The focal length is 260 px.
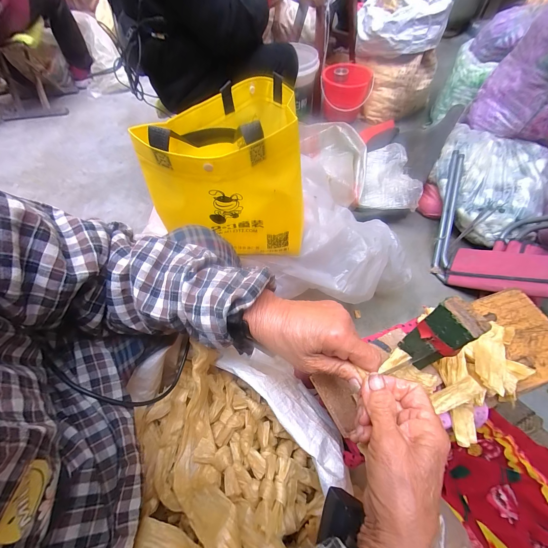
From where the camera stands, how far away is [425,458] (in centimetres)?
18.2

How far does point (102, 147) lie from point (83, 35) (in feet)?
2.343

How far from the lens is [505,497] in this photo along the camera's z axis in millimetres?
478

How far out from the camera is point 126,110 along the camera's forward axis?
1.356 m

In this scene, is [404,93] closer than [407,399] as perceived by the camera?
No

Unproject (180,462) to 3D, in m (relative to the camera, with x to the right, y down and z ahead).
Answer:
(-0.114, 0.229, 0.317)

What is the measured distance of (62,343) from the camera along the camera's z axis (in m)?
0.299

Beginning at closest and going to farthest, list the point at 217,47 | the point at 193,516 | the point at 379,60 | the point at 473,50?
the point at 193,516 < the point at 217,47 < the point at 473,50 < the point at 379,60

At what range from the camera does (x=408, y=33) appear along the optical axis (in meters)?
1.036

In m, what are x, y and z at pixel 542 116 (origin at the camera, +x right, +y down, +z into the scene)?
(0.817, -0.479, 0.794)

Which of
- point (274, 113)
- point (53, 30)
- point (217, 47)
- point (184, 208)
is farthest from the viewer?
point (53, 30)

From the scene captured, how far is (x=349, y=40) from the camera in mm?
1363

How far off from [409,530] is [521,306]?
1.179ft

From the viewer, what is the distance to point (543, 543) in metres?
0.433

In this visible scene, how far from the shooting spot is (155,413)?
37.6 centimetres

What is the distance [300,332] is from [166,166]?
25.0 cm

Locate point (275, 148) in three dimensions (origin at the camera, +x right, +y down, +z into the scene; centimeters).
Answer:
(0.1, -15.6, 32.4)

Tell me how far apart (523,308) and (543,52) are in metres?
0.897

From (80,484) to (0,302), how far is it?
0.182 meters

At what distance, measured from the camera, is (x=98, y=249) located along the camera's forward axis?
253 millimetres

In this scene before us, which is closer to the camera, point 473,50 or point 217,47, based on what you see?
point 217,47

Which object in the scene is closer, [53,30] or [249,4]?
[249,4]

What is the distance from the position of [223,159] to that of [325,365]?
0.246 meters
